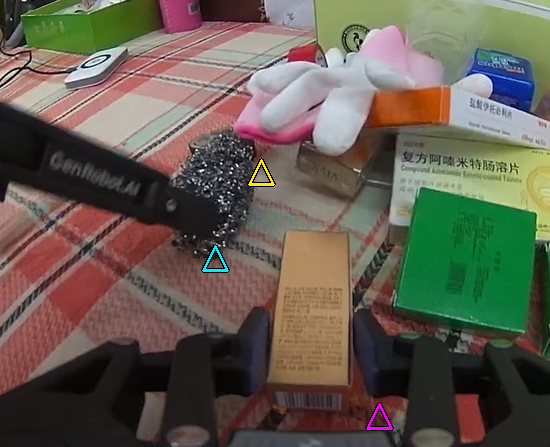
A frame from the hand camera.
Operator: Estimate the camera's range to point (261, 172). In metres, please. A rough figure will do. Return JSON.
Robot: {"value_m": 0.28}
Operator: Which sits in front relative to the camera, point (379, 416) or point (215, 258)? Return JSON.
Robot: {"value": "point (379, 416)"}
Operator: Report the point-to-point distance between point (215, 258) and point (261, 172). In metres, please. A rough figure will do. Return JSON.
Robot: {"value_m": 0.08}
